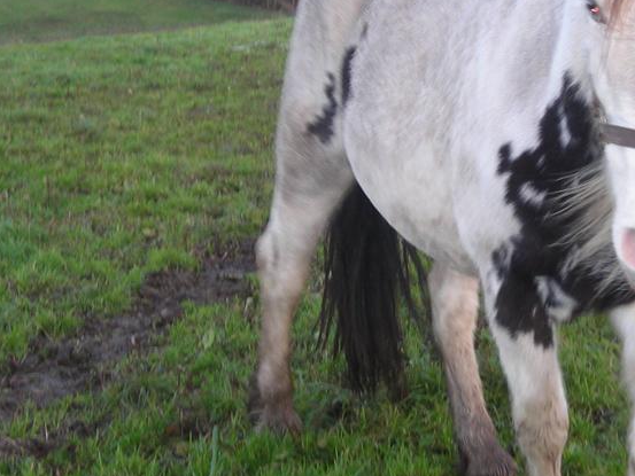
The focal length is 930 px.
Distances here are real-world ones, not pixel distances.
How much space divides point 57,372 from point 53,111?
604 cm

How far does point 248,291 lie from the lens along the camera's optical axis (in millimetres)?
5466

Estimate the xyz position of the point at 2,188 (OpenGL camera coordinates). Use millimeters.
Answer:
(-2385, 390, -7434)

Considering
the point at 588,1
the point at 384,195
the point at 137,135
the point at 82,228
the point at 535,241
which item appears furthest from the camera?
the point at 137,135

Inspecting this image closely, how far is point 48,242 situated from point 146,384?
220 cm

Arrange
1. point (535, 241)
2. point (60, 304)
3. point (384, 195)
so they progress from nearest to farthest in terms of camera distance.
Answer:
point (535, 241), point (384, 195), point (60, 304)

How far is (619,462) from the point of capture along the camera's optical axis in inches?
132

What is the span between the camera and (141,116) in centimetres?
999

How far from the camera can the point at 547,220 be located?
7.83 ft

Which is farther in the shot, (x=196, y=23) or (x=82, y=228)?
(x=196, y=23)

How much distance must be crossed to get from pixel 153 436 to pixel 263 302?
0.72 meters

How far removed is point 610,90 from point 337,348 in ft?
8.13

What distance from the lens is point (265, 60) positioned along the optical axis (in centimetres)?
1327

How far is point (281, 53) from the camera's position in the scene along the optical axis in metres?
13.8

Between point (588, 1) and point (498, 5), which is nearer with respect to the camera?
point (588, 1)

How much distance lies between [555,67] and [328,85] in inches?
66.5

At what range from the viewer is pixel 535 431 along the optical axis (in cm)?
268

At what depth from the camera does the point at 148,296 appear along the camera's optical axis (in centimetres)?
547

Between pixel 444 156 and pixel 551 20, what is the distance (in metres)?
0.64

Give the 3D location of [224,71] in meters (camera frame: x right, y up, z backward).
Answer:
(-1.23, 2.23, -12.53)

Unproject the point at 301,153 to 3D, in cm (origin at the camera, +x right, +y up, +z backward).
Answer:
(-7, 37, -401)

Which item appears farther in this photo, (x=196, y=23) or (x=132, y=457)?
(x=196, y=23)

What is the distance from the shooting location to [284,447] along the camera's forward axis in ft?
12.0
